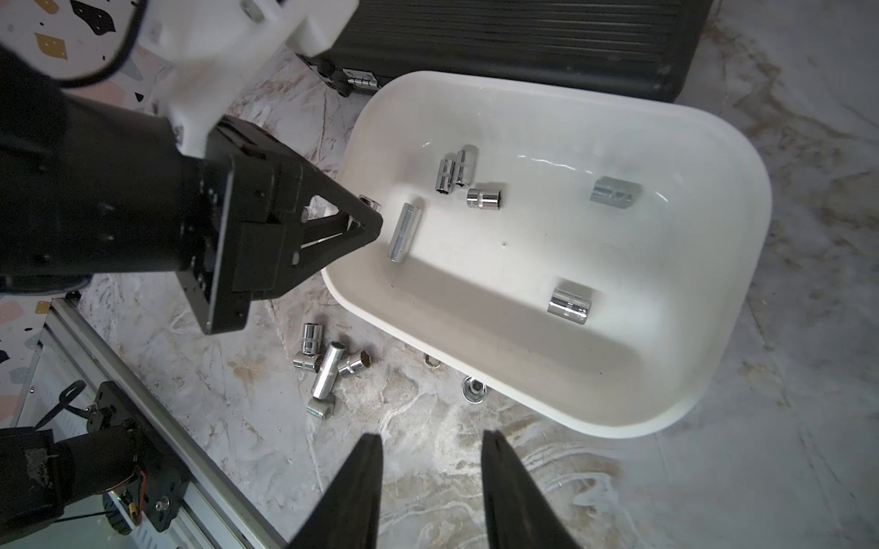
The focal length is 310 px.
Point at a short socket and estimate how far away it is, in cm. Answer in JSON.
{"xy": [358, 361], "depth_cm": 26.8}
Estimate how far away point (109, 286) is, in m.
0.448
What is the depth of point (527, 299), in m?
0.233
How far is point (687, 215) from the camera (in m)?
0.194
